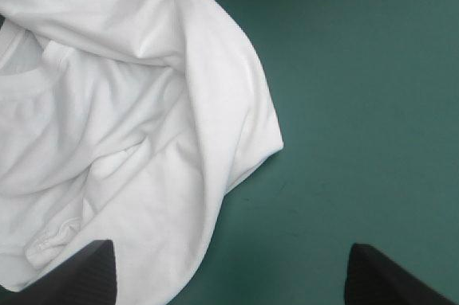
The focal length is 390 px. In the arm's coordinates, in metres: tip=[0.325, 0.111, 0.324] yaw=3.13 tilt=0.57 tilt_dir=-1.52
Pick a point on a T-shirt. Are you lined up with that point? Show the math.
T-shirt: at (124, 112)
Spot straight below the gripper: (236, 257)
Gap right in the picture ≈ -0.112 m
Gap up in the picture ≈ 0.136 m
Picture right, in the arm's axes = (cos(yaw), sin(yaw)) = (cos(3.13), sin(3.13)) = (-1.000, 0.012)
Picture up, in the arm's axes = (-sin(yaw), cos(yaw)) = (-0.012, -1.000)
Move = gap right × picture right + gap up × picture up = -0.112 × (-1.000, 0.012) + 0.136 × (-0.012, -1.000) = (0.110, -0.137) m
Goal = tip + move = (0.325, 0.111) + (0.110, -0.137) = (0.435, -0.026) m
Distance to move = √(0.110² + (-0.137)²) = 0.176 m
Lined up (within 0.02 m)? 0.176 ≥ 0.02, so no
